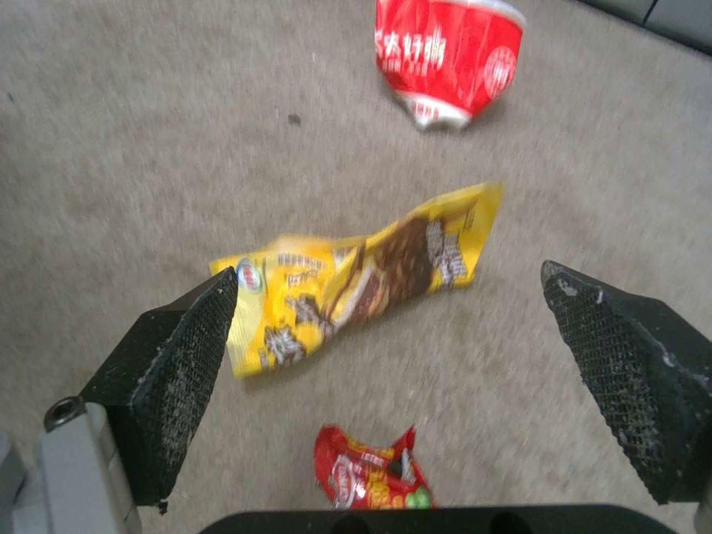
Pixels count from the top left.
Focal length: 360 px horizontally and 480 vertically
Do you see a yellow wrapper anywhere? yes
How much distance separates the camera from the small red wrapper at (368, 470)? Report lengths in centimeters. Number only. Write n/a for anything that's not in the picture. 19.2
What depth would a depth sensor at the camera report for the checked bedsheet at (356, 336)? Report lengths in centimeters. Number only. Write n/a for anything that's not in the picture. n/a
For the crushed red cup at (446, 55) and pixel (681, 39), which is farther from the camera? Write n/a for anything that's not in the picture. pixel (681, 39)
